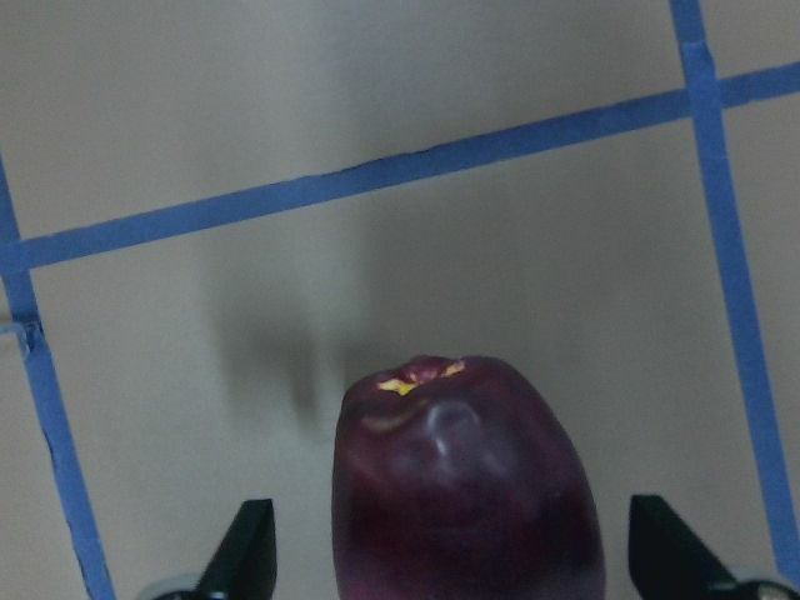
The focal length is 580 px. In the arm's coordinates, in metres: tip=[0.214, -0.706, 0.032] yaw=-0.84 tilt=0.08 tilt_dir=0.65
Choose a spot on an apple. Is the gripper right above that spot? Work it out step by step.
Apple: at (465, 489)
Where the gripper would land: (448, 510)
Error right in the image ≈ 0.004 m
Error up in the image ≈ 0.009 m
Image right, in the arm's axes = (cos(yaw), sin(yaw)) = (cos(-0.84), sin(-0.84)) = (0.667, -0.745)
Image up, in the arm's axes = (-sin(yaw), cos(yaw)) = (0.745, 0.667)
Move = error right · image right + error up · image up = 0.004 · (0.667, -0.745) + 0.009 · (0.745, 0.667) = (0.009, 0.003) m
New position = tip + move = (0.214, -0.706) + (0.009, 0.003) = (0.223, -0.703) m
Length of the move = √(0.009² + 0.003²) = 0.009 m
Lined up (within 0.02 m)? 0.009 < 0.02, so yes
